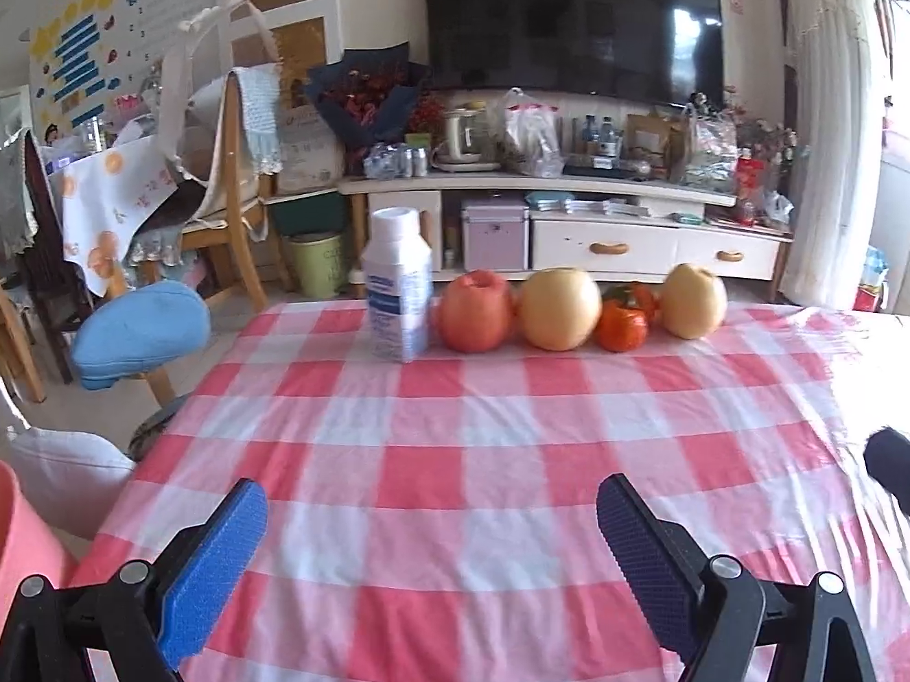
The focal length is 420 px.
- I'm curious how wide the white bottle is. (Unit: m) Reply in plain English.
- Looks like 0.059 m.
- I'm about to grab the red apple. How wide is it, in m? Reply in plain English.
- It's about 0.074 m across.
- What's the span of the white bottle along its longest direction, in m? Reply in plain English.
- Estimated 0.139 m.
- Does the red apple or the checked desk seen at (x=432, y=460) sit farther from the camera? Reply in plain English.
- The red apple, by depth.
